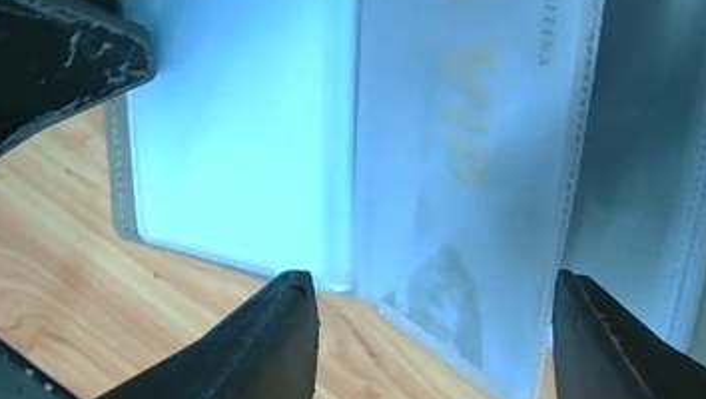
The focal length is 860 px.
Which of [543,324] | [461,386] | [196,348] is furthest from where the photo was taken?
[461,386]

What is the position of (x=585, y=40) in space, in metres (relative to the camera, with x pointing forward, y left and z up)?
(0.138, -0.038, 0.026)

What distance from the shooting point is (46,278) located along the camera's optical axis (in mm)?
265

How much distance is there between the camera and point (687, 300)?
17.0cm

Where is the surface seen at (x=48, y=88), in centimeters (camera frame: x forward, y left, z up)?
(18.4, 6.3, 2.3)

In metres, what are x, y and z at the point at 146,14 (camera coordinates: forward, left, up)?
(0.197, 0.046, 0.042)

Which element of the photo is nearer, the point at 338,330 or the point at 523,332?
the point at 523,332

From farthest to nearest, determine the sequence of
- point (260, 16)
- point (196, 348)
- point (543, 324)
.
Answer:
point (260, 16), point (543, 324), point (196, 348)

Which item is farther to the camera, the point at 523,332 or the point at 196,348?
the point at 523,332

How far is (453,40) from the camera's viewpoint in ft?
0.515

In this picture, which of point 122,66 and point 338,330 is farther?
point 338,330

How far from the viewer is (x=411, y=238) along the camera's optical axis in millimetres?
180

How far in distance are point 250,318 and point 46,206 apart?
153mm

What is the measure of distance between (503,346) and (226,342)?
0.232ft

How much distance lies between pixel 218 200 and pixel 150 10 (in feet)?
0.150

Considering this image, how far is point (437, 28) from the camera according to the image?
0.159 metres

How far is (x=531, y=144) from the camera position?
0.494 feet

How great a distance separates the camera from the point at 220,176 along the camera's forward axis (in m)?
0.204

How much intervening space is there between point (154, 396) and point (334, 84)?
4.00 inches

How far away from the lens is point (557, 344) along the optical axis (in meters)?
0.134

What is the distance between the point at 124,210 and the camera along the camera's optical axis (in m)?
0.237

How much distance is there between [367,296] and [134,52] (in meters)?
0.075
